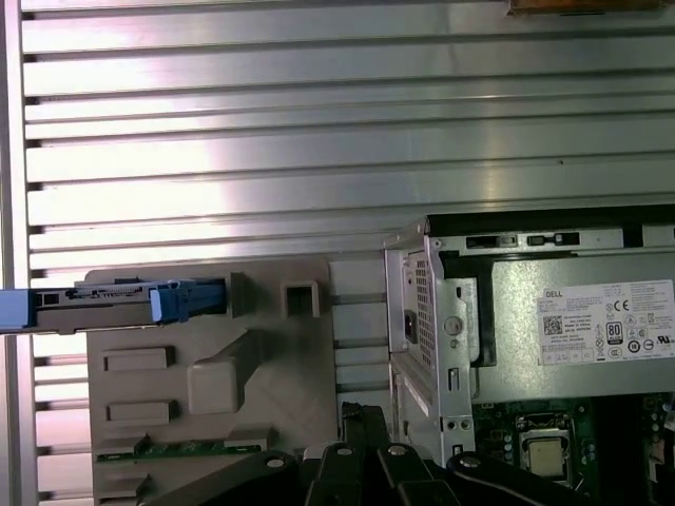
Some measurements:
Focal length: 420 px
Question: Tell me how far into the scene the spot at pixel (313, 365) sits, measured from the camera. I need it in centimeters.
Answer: 37.2

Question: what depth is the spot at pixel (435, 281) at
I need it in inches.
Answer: 8.2

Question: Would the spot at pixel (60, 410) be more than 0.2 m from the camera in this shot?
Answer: yes

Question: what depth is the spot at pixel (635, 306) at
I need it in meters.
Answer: 0.225

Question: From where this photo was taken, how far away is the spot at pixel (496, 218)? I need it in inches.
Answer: 8.5

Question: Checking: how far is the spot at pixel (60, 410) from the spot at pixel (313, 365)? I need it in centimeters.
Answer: 23.1

